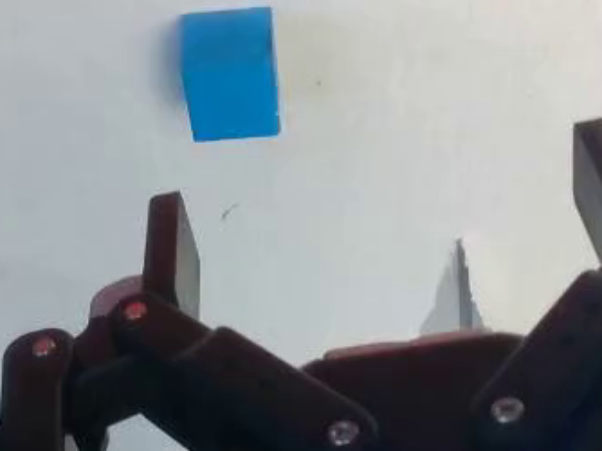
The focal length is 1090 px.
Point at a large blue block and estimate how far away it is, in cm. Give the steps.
Pixel: (229, 73)
Edge pixels: (223, 9), (233, 139)
Apparent span = sqrt((233 - 223)^2 + (139 - 9)^2) = 130 px
Real span ≈ 7.0 cm
Distance from the camera = focal length * real span / apparent span = 1090 * 7.0 / 130 = 58.7 cm
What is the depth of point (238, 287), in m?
0.769
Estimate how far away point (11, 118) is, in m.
0.659
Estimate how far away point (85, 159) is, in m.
0.683
